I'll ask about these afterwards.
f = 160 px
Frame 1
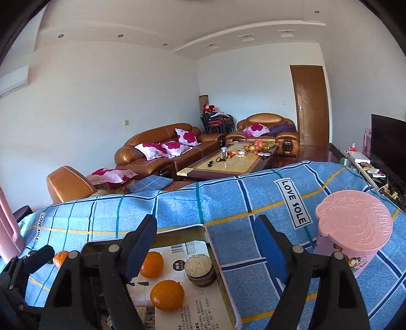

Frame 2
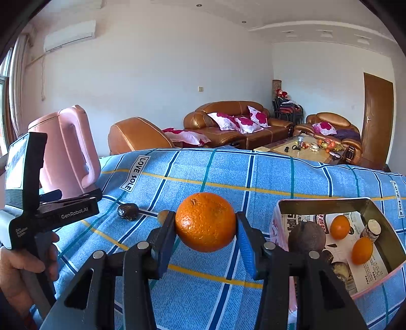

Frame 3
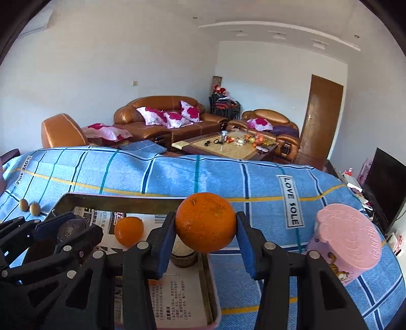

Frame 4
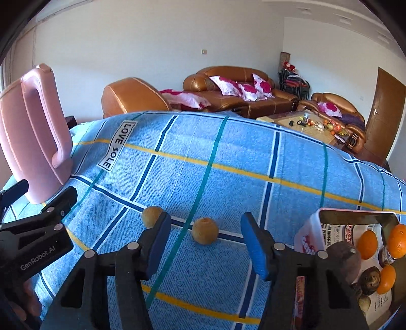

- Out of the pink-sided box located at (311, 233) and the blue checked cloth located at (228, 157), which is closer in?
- The pink-sided box.
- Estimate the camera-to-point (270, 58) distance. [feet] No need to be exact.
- 9ft.
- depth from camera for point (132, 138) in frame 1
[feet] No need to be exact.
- 8ft.
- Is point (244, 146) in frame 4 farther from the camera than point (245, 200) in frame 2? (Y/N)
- N.
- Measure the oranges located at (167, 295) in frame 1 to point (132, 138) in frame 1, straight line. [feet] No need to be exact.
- 9ft.
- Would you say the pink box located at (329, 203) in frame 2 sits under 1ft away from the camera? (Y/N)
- Y.
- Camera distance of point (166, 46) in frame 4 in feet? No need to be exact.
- 5ft.
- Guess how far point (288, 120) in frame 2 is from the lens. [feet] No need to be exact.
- 10ft.
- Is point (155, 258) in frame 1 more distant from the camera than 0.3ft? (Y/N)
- Y.
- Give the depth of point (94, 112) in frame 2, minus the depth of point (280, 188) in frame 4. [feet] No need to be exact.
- 5ft.
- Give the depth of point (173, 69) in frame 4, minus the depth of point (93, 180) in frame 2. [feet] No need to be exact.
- 5ft.
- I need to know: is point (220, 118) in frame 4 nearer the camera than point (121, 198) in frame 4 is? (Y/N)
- N.
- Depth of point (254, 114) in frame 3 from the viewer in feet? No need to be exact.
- 11ft.
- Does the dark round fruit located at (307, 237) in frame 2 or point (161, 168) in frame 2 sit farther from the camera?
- Point (161, 168) in frame 2.
